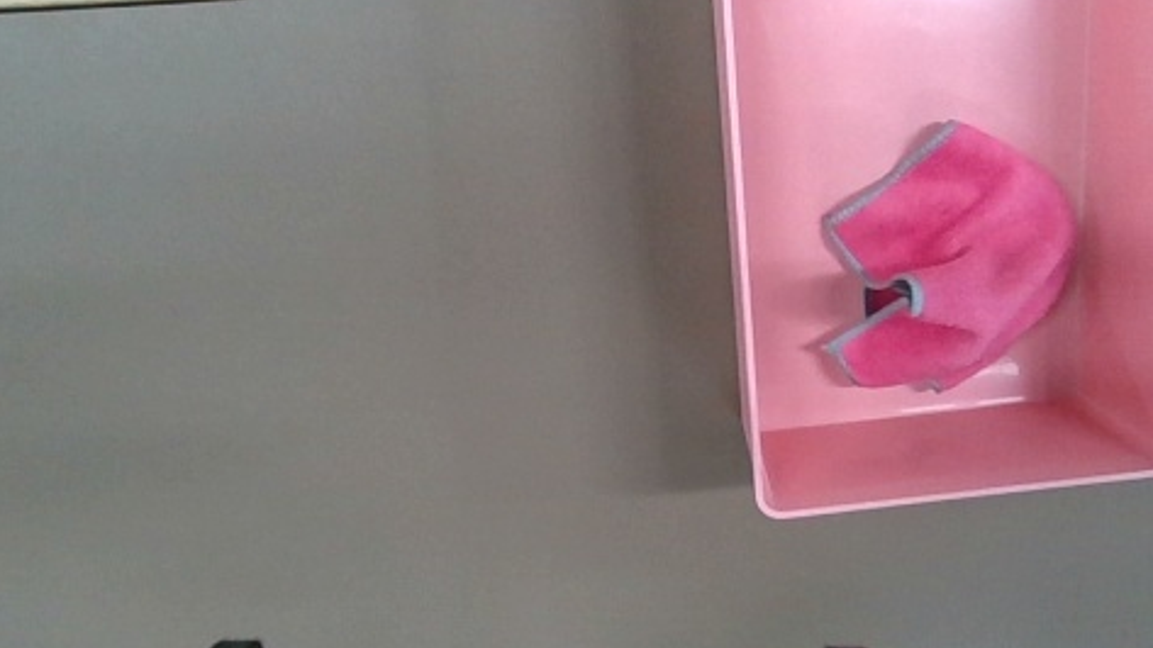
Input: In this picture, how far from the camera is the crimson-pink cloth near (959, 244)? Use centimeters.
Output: around 56.1 cm
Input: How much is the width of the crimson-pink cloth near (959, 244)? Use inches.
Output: around 6.6 in
